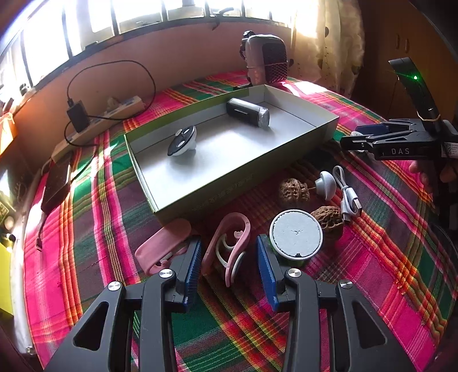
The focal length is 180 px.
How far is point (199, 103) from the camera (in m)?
0.222
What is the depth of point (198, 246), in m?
0.104
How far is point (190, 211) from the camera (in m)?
0.126
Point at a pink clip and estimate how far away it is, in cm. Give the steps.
Pixel: (234, 221)
Opposite edges: (211, 241), (244, 254)
Span in the image = √((244 - 211)² + (254 - 241)²) = 35 px
Physical span ≈ 2.5 cm
Depth = focal length × physical span / span in the image = 180 × 2.5 / 35 = 12.9 cm
